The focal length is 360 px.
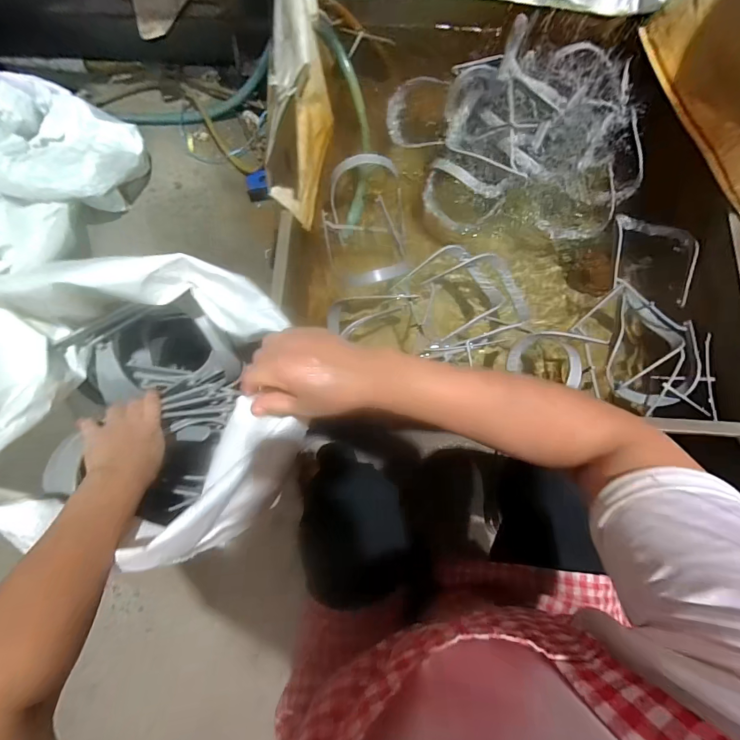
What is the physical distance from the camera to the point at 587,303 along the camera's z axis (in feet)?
2.586

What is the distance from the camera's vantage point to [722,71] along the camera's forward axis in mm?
761

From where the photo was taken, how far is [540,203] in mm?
747

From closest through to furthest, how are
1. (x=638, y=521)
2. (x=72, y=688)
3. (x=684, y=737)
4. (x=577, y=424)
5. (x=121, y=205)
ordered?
(x=684, y=737) → (x=638, y=521) → (x=577, y=424) → (x=72, y=688) → (x=121, y=205)

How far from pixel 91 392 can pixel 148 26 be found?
0.884m

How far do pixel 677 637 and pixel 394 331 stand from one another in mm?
712

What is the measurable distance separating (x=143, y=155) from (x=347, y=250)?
0.607 metres

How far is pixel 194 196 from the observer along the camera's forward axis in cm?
97.8

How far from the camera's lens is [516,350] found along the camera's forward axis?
2.307 feet

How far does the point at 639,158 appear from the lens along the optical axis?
746 millimetres

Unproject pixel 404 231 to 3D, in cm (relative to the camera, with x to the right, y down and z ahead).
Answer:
(7.6, -30.9, 80.8)

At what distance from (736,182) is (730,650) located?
85.7 cm

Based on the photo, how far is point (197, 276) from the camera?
375mm

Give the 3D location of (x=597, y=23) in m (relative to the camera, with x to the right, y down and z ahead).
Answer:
(0.480, -0.732, 0.768)

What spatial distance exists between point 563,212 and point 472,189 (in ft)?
0.641

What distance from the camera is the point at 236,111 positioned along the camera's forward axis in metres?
0.994

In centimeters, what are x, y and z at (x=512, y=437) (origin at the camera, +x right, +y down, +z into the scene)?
(11.3, 5.3, 28.3)

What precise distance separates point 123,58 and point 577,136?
1185 mm

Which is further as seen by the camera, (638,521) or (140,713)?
(140,713)

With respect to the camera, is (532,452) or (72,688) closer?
(532,452)

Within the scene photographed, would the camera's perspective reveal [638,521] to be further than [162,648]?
No

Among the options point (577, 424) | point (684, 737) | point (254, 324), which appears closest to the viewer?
point (684, 737)

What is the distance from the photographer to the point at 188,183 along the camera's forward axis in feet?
3.204
